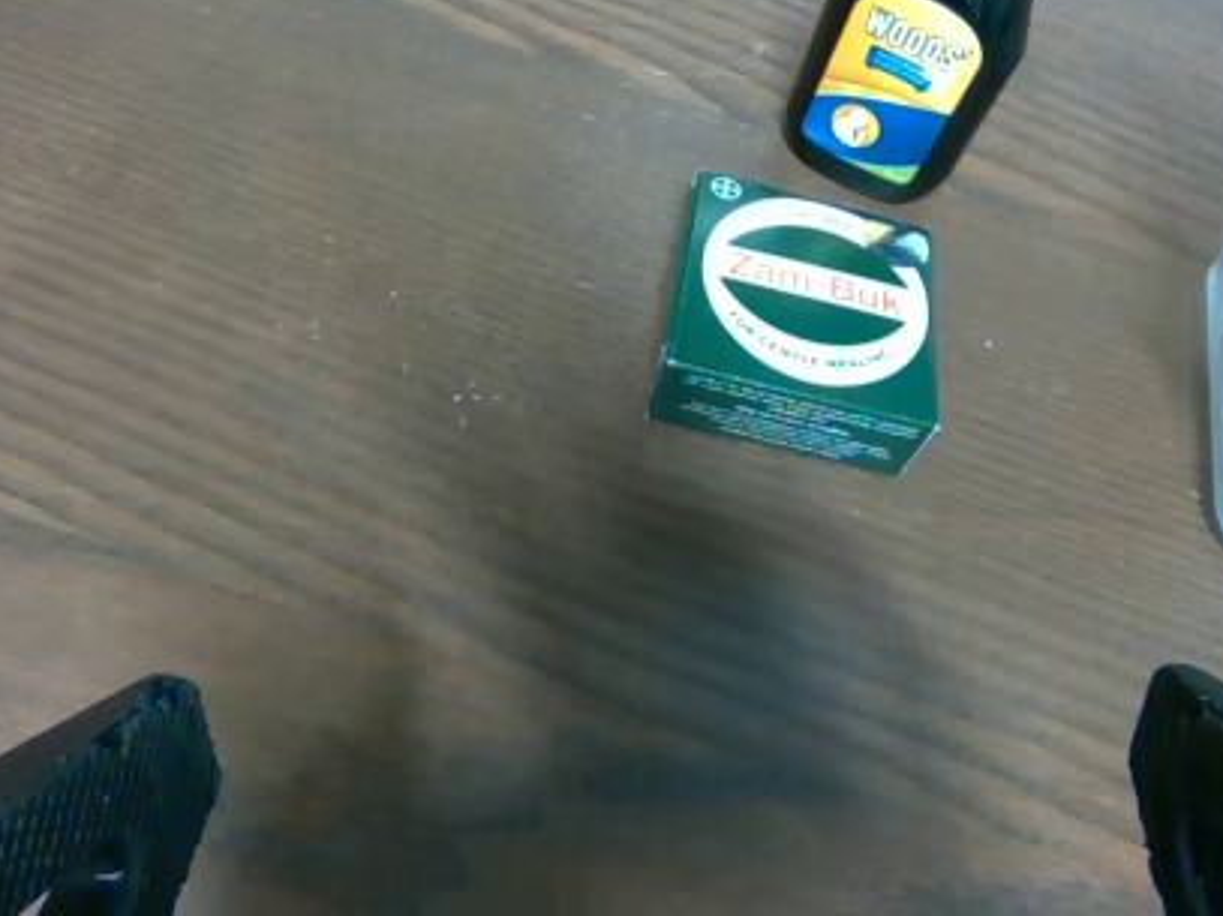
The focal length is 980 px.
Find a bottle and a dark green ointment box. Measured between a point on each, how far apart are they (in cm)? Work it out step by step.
Bottle: pixel (921, 40), depth ≈ 24.8 cm
Dark green ointment box: pixel (800, 349), depth ≈ 22.4 cm
Gap in the image plane ≈ 8.7 cm
Depth gap = 24.8 - 22.4 = 2.4 cm
Distance = √(gap in the image plane² + depth gap²) = √(8.7² + 2.4²) = 9.0 cm
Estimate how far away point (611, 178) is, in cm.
27.5
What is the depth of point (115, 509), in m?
0.200
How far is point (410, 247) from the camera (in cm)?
24.9
